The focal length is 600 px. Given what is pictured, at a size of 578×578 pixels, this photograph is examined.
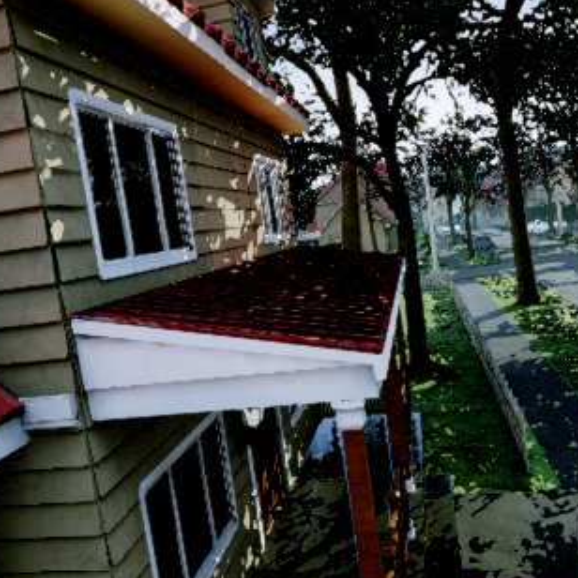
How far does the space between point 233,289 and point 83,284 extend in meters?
1.65

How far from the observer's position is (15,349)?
4080 millimetres

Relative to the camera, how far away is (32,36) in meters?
4.01

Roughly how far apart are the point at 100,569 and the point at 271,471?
175 inches

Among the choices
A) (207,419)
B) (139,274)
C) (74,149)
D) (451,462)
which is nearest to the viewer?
(74,149)

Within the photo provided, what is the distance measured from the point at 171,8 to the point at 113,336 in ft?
9.72

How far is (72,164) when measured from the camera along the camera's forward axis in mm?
4276

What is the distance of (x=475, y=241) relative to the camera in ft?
173

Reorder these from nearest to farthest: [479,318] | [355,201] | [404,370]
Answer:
[404,370], [479,318], [355,201]

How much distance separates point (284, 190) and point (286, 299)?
6136 mm

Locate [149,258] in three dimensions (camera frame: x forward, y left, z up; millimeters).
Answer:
(5333, 1229, 272)

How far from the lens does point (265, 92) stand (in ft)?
27.5

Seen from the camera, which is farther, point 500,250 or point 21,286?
point 500,250

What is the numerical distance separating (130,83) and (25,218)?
1.97 m

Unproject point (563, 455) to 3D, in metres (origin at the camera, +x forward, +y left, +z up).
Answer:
(9.94, -4.62, -2.79)

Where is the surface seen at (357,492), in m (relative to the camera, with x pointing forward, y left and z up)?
(3.80, -0.44, -1.30)

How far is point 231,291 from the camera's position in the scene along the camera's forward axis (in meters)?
5.40

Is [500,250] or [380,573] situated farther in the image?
[500,250]

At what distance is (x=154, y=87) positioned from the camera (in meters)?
5.87

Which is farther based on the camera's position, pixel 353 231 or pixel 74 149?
pixel 353 231

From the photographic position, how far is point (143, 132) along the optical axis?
562cm

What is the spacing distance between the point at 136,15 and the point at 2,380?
2946 millimetres

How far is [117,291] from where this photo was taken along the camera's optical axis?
4.68m
